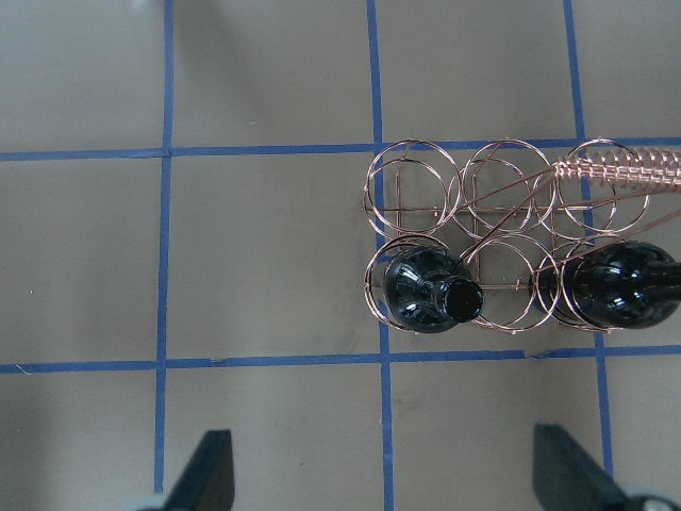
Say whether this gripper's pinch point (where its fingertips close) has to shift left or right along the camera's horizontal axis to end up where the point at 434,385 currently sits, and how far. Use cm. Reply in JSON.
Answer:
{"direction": "right", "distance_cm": 8.9}

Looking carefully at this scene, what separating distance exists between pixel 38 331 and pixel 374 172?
1.347 ft

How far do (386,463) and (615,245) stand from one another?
0.317 m

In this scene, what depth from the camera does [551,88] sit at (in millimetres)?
579

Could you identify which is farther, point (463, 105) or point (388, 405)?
point (463, 105)

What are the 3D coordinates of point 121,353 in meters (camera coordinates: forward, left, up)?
(0.542, 0.242, -0.108)

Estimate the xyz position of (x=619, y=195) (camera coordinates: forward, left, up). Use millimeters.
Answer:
(566, -317, 69)

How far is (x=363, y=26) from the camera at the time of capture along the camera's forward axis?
1.922 feet

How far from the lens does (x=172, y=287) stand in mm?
550

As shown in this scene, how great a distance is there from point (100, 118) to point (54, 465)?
0.387 metres

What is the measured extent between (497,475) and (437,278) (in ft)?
0.993

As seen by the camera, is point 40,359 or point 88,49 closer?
point 40,359

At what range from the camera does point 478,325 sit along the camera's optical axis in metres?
0.548

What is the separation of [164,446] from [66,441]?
0.106 meters

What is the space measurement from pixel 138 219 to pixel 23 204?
0.435 feet

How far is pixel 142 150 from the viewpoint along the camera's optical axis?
567 mm

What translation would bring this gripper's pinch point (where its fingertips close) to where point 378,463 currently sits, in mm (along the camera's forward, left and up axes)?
(371, -26, -166)

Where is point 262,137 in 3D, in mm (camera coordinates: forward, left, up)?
(570, 93, 136)

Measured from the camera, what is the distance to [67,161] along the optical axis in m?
0.565

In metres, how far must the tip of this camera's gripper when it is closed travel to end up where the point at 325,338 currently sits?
0.388

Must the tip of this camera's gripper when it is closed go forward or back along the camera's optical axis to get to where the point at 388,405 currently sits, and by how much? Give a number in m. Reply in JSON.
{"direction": "forward", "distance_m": 0.378}

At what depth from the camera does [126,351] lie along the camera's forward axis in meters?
0.542

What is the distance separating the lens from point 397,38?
58.4cm

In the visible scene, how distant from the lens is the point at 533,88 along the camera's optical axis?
1.901 ft
